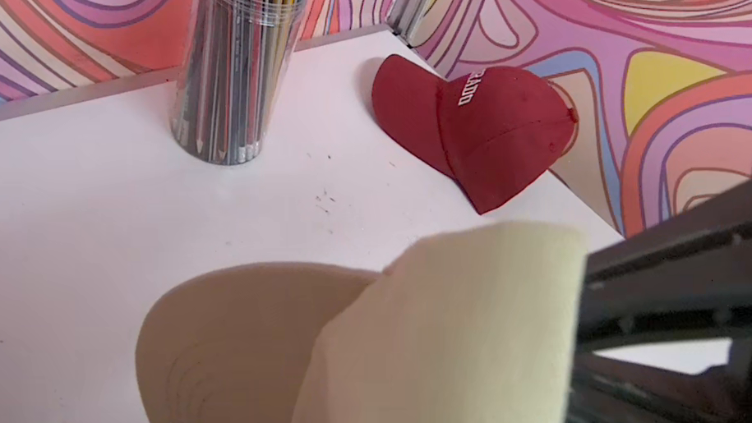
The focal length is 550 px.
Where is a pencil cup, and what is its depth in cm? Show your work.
Pixel: (242, 32)
Edge pixels: (184, 60), (278, 82)
Apparent size = √((278 - 184)² + (82 - 60)²) = 97 px
Real size ≈ 7.6 cm
Distance = focal length · real size / apparent size = 550 · 7.6 / 97 = 43.1 cm
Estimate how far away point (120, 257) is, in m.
0.40
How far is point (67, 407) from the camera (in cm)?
31.8
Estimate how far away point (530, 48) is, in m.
0.73
